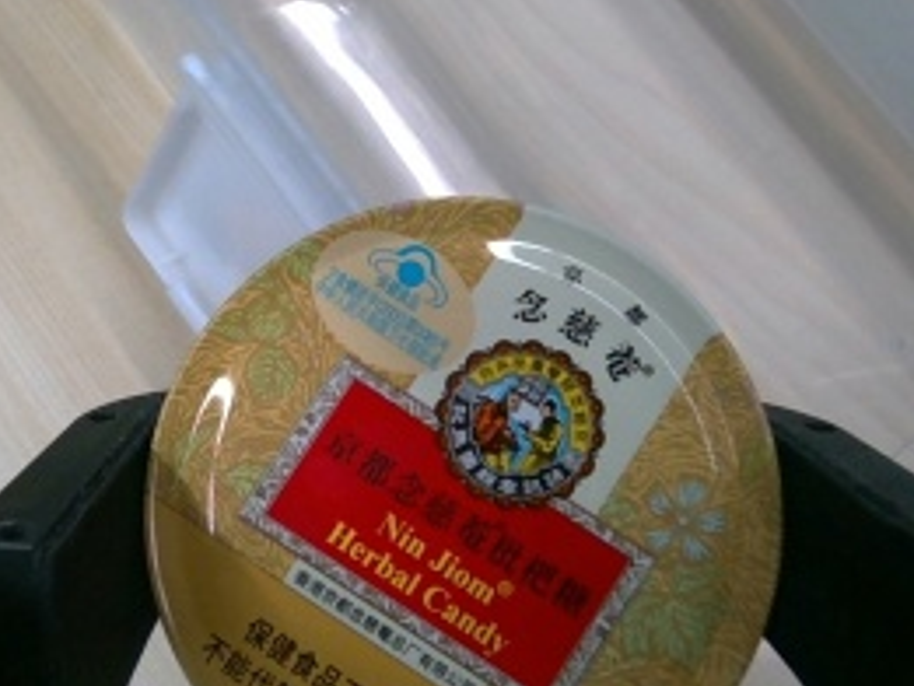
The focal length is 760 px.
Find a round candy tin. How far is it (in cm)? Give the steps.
Position in the image: (467, 477)
Opposite edges: (152, 500), (775, 500)
Apparent span = 775 - 152 = 623 px
True span ≈ 6.5 cm
Depth = focal length · true span / apparent span = 760 · 6.5 / 623 = 7.9 cm
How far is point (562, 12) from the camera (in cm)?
27.5
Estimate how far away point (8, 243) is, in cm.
24.4
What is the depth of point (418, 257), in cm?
8.0
